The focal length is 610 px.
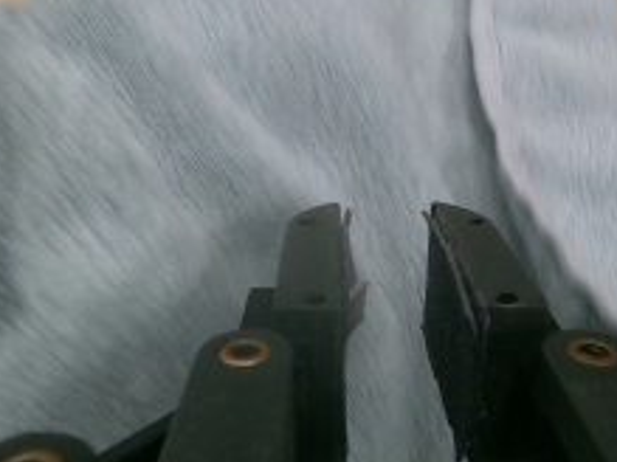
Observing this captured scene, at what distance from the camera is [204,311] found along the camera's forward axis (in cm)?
12.7

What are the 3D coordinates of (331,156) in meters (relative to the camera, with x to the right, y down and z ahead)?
(0.006, -0.020, 0.163)

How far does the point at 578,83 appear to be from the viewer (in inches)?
7.90

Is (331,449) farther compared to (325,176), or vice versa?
(325,176)

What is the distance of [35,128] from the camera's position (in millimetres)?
135

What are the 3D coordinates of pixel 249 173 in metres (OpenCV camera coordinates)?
(-0.015, -0.014, 0.153)

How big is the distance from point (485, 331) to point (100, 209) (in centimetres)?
8.4

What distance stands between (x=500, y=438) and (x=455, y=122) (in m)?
0.123

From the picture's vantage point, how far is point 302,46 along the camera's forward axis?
0.178 meters

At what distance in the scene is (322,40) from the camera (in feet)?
0.595

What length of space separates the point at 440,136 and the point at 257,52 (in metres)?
0.058

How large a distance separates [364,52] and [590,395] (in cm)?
14.2

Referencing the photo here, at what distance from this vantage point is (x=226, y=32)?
17.5 centimetres

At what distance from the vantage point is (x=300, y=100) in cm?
17.0

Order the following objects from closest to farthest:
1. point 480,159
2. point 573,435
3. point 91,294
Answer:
point 573,435 < point 91,294 < point 480,159

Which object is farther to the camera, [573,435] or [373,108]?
[373,108]

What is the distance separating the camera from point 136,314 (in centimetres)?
11.6

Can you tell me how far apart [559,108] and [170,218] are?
131 mm

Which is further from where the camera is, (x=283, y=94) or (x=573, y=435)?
(x=283, y=94)

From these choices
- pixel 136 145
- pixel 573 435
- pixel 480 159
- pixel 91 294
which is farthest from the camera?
pixel 480 159

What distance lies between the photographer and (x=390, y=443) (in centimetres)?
10.5

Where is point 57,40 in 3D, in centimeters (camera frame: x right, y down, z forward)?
(-6.4, -4.9, 15.8)

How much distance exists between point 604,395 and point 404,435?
49mm
